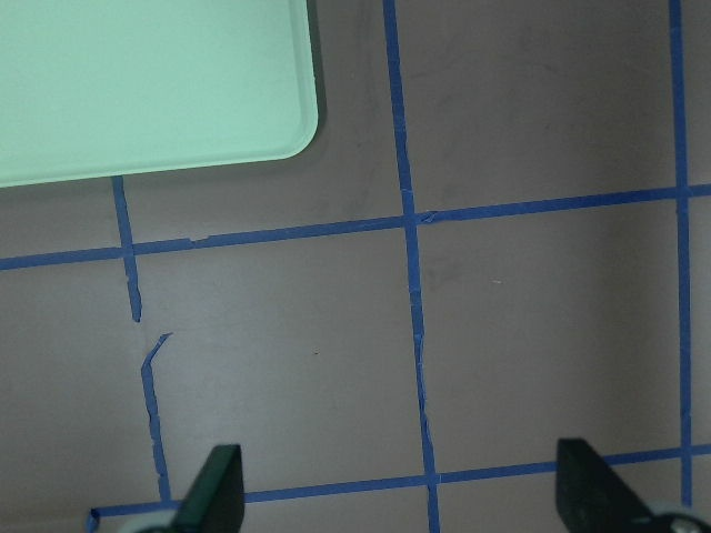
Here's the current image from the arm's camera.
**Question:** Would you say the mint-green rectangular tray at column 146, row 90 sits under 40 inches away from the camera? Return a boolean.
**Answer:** true

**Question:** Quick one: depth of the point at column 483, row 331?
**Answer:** 18.0 inches

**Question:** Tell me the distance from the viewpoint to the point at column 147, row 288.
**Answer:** 17.6 inches

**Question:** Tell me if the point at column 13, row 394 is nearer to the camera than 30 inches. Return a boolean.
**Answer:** true

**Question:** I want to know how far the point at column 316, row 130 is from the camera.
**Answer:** 17.0 inches

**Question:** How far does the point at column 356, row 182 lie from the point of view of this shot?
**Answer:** 17.3 inches

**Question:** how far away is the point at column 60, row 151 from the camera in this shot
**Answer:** 16.9 inches

